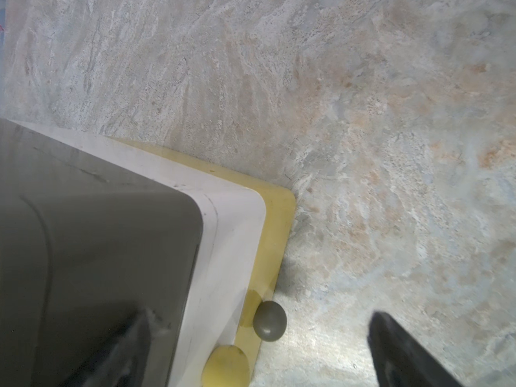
| required vertical gripper shift to the yellow knob, wrist frame | 8.3 centimetres down |
| the yellow knob camera distance | 15.8 centimetres |
| lateral correction for the yellow knob | 2.5 centimetres to the left |
